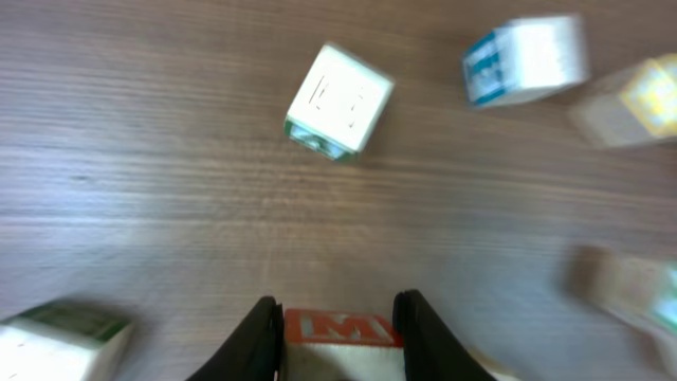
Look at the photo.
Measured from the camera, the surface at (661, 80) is 16.3 centimetres away.
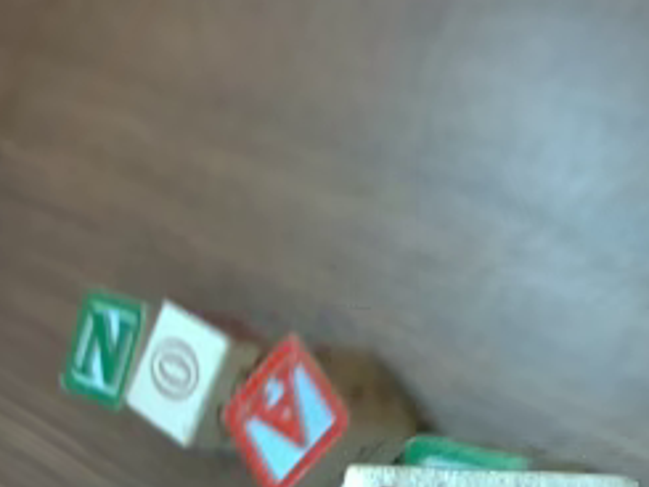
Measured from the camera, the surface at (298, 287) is 25.6 centimetres away.
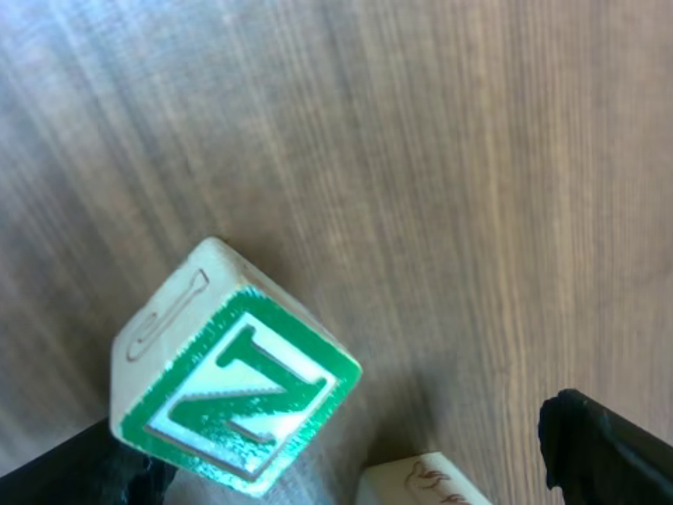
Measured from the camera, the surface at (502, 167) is 12.4 centimetres away.
